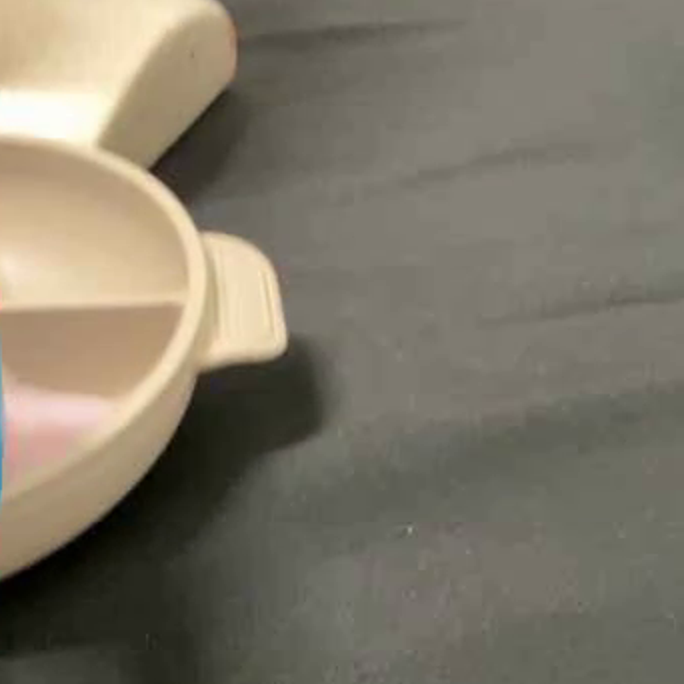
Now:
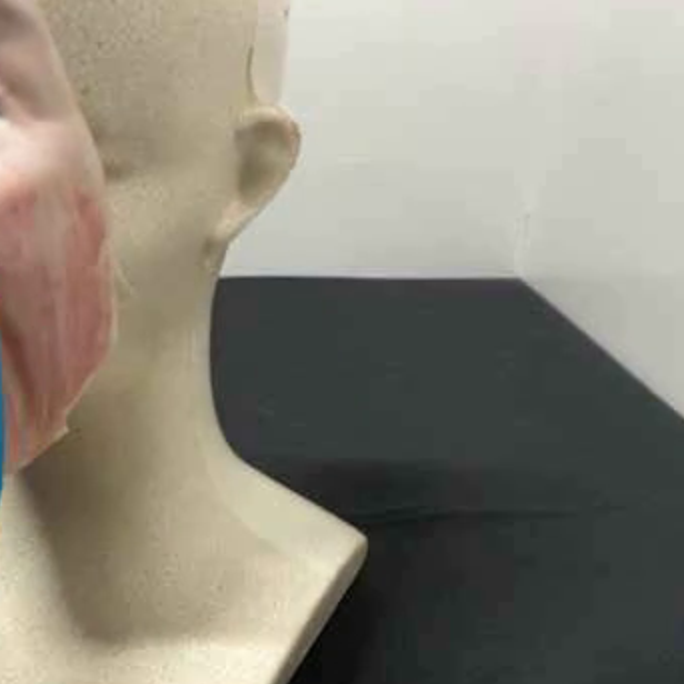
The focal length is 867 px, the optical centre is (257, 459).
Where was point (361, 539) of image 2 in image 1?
[217, 8]
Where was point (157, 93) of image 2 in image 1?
out of view
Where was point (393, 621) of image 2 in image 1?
[266, 120]
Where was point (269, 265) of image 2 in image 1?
out of view
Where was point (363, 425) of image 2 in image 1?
out of view
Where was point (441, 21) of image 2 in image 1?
out of view
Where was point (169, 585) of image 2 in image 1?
out of view
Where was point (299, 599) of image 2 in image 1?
[127, 44]
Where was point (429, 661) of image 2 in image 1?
[301, 150]
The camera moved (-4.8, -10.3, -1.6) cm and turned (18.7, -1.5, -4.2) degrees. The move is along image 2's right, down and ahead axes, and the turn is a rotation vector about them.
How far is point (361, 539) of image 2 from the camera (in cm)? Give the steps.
Match in image 1: (217, 8)
Lens distortion: small
Corrected for the turn = (217, 8) rotated by (-18.7, 1.5, 4.2) degrees = (263, 324)
Shift in y = 324 - 539 = -215 px
Pixels from centre = 324 - 459 = -135 px
Depth = (focal length * move down - pixels from centre * move ahead) / shift = (867 * (-10.3) - (-135) * (-1.6)) / (-215) = (-8930.1 - 216) / (-215) = -9146.1 / (-215) = 42.5 cm
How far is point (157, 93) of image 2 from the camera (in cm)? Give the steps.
Match in image 1: out of view, so can't triangulate
Depth: about 26.6 cm
